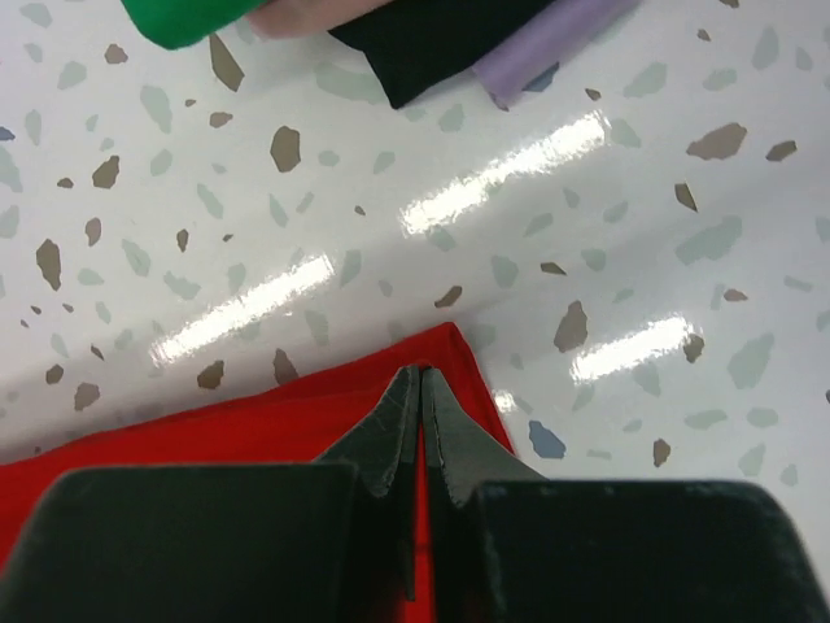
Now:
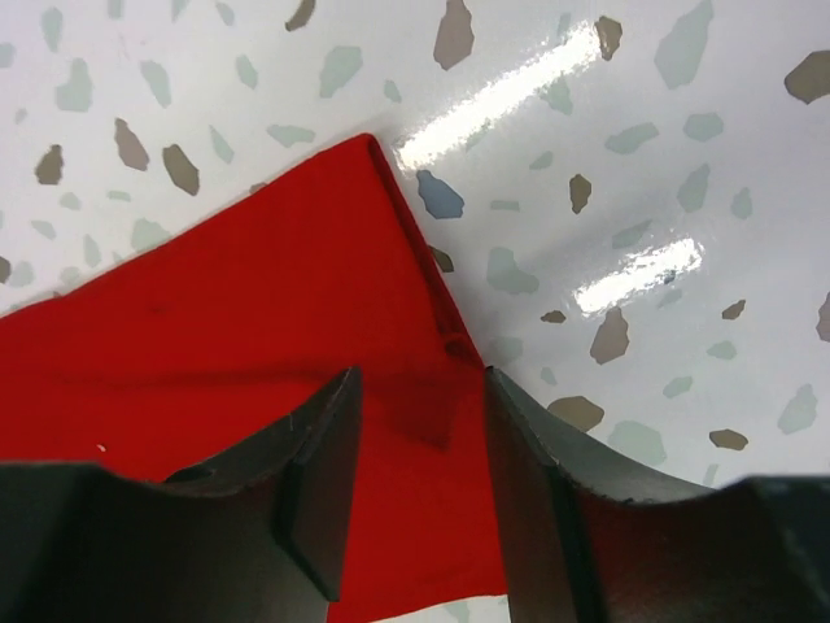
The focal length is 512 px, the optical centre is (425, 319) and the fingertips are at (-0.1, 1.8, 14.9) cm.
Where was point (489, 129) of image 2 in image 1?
[592, 398]
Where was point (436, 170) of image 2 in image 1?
[545, 422]
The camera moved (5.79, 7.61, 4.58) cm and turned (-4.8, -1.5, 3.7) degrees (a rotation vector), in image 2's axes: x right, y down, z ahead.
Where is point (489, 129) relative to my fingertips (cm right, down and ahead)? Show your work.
Match in image 1: (592, 398)
Lens distortion: small
Corrected for the turn = (592, 398) rotated by (4.8, 1.5, -3.7) degrees = (609, 344)
Shift in y = 344 - 129 = 215 px
Pixels from centre = 344 - 319 = 25 px
Depth = (focal length * move down - pixels from centre * move ahead) / shift = (512 * 7.61 - 25 * 4.58) / 215 = (3896.32 - 114.5) / 215 = 3781.82 / 215 = 17.6 cm
Right of the camera = (x - centre x) * depth / focal length = (489 - 425) * 17.6 / 512 = 2.2 cm
Down from the camera = (y - centre y) * depth / focal length = (129 - 319) * 17.6 / 512 = -6.5 cm
From the fingertips = (right, down, depth) - fingertips = (2.2, -6.5, 17.6) - (-0.1, 1.8, 14.9) = (2.3, -8.3, 2.7) cm
Between the fingers? no
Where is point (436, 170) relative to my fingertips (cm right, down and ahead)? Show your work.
Match in image 1: (545, 422)
Lens distortion: small
Corrected for the turn = (545, 422) rotated by (4.8, 1.5, -3.7) degrees = (563, 370)
Shift in y = 370 - 170 = 200 px
Pixels from centre = 370 - 319 = 51 px
Depth = (focal length * move down - pixels from centre * move ahead) / shift = (512 * 7.61 - 51 * 4.58) / 200 = (3896.32 - 233.58) / 200 = 3662.74 / 200 = 18.3 cm
Right of the camera = (x - centre x) * depth / focal length = (436 - 425) * 18.3 / 512 = 0.4 cm
Down from the camera = (y - centre y) * depth / focal length = (170 - 319) * 18.3 / 512 = -5.3 cm
From the fingertips = (right, down, depth) - fingertips = (0.4, -5.3, 18.3) - (-0.1, 1.8, 14.9) = (0.5, -7.1, 3.4) cm
Between the fingers? no
